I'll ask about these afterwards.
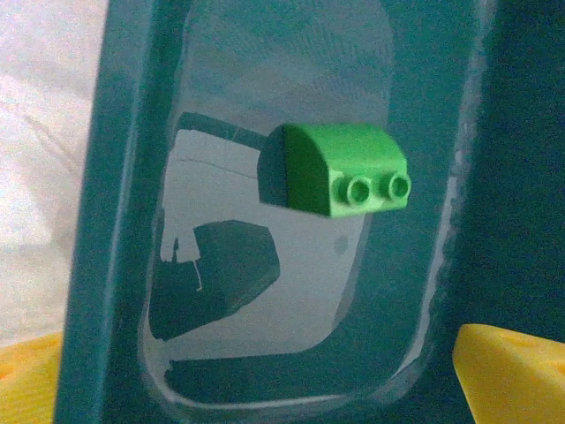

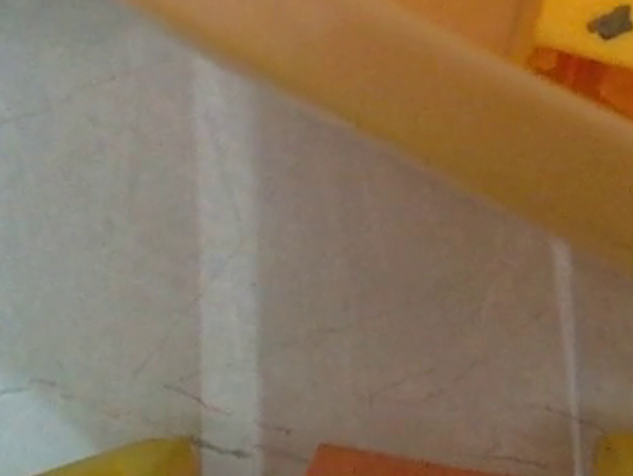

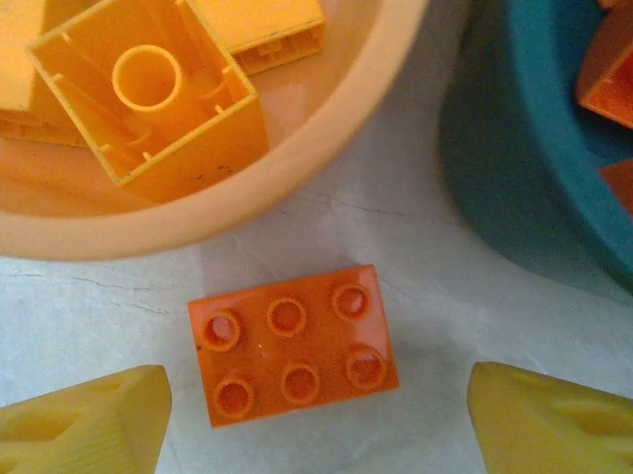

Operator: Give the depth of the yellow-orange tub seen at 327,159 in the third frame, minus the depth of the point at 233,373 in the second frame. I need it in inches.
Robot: -1.9
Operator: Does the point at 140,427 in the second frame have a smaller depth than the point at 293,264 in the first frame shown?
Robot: yes
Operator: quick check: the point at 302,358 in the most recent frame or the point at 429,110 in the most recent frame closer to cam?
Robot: point at 302,358 in the most recent frame
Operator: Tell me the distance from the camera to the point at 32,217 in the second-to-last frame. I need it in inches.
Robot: 4.1
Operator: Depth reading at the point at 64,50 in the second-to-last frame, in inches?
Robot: 4.2
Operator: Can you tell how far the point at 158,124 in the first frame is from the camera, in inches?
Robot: 4.3
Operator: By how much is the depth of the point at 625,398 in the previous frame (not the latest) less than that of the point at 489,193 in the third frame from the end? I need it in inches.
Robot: 3.0
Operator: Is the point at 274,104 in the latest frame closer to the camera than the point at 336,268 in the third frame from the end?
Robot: yes
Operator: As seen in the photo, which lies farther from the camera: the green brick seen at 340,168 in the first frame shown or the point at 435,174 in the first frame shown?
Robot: point at 435,174 in the first frame shown
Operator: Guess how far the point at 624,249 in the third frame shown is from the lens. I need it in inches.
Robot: 2.0
